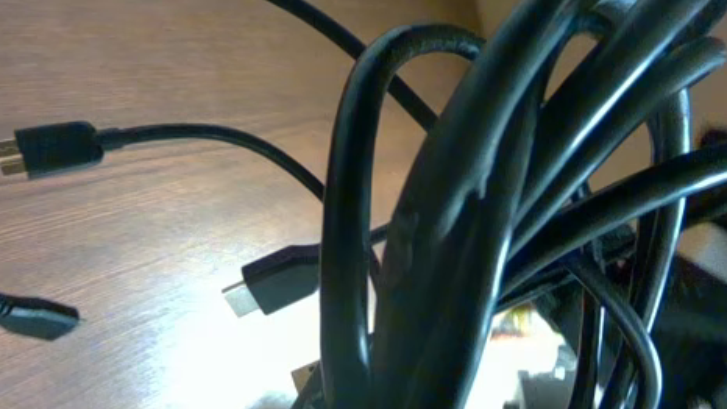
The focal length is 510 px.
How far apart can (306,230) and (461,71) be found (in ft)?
1.40

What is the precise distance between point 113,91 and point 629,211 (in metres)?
0.38

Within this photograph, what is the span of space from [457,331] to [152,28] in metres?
0.42

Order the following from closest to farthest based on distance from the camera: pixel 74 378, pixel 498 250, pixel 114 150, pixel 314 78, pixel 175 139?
pixel 498 250, pixel 74 378, pixel 114 150, pixel 175 139, pixel 314 78

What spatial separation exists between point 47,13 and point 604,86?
39.3 cm

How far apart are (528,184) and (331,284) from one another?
0.107 feet

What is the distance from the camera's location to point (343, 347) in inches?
2.80

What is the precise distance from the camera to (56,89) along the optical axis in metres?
0.35

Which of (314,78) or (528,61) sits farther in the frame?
(314,78)

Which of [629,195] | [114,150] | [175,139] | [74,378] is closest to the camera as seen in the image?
[629,195]

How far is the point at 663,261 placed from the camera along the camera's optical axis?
0.398 ft

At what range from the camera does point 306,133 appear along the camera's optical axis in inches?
20.99

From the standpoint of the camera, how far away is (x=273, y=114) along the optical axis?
499 millimetres

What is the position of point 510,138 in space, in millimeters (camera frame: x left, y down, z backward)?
(-21, -9, -71)

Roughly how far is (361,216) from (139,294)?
36.3 cm

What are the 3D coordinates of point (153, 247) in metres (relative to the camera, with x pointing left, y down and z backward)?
(0.161, 0.033, -0.399)

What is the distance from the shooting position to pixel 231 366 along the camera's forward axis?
0.45 metres

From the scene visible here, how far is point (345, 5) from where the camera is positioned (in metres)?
0.59

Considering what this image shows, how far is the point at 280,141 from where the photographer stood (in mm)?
504

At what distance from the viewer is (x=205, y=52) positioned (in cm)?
44.5

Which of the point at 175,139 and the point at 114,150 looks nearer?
the point at 114,150

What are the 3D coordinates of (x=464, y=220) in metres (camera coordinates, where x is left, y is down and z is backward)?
(-0.014, 0.002, -0.069)

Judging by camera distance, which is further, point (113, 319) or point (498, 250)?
point (113, 319)
